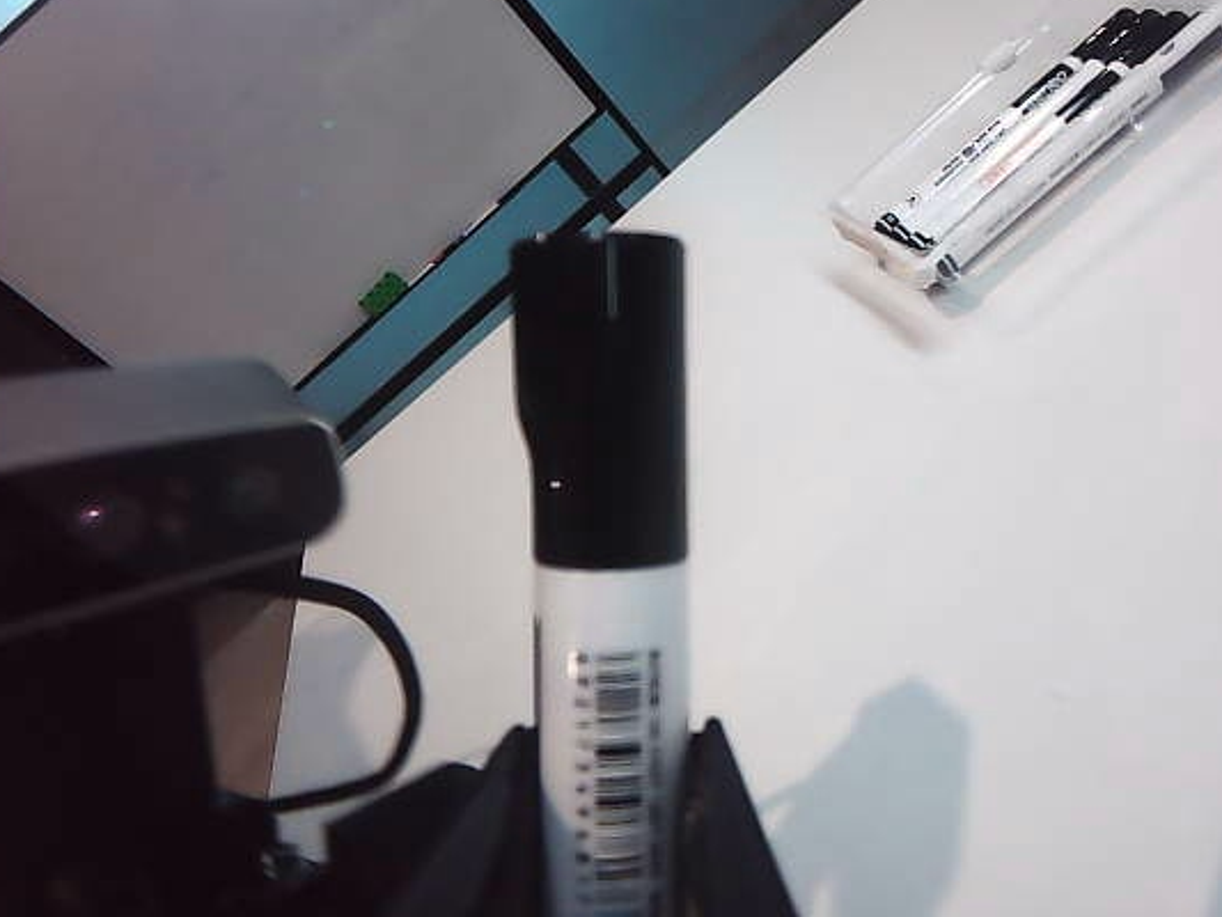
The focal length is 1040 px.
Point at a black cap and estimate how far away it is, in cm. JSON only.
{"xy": [599, 303], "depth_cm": 9.6}
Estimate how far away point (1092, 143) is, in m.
0.39
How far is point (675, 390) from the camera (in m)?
0.10
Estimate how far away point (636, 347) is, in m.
0.10
